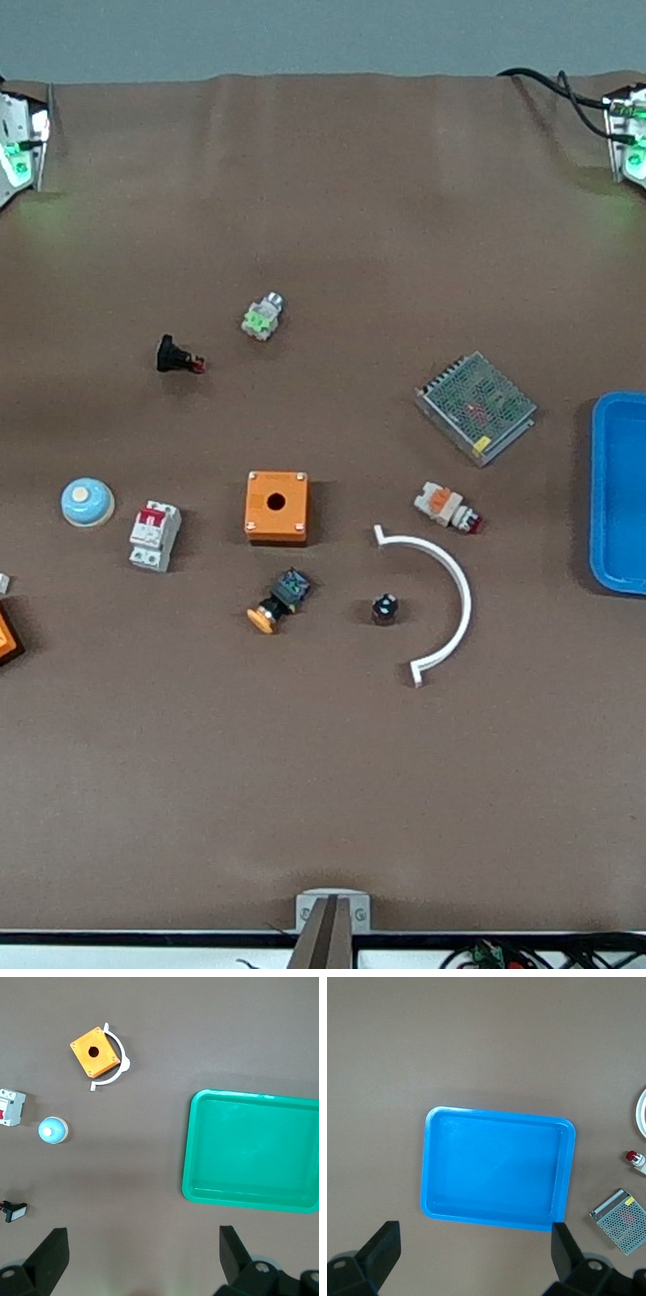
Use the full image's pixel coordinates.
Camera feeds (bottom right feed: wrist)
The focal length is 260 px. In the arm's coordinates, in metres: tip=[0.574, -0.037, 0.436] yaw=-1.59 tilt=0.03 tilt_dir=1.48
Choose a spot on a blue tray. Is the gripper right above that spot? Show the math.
Blue tray: at (496, 1170)
Going straight down, the gripper lands at: (493, 1149)
Error right in the image ≈ 0.006 m
Error up in the image ≈ -0.049 m
Image right, in the arm's axes = (cos(yaw), sin(yaw)) = (cos(-1.59), sin(-1.59)) = (-0.019, -1.000)
Image up, in the arm's axes = (-sin(yaw), cos(yaw)) = (1.000, -0.019)
Move = error right × image right + error up × image up = 0.006 × (-0.019, -1.000) + (-0.049) × (1.000, -0.019) = (-0.049, -0.005) m
New position = tip + move = (0.574, -0.037) + (-0.049, -0.005) = (0.525, -0.042) m
Length of the move = √((-0.049)² + (-0.005)²) = 0.049 m
Lined up (within 0.02 m)? 0.049 ≥ 0.02, so no
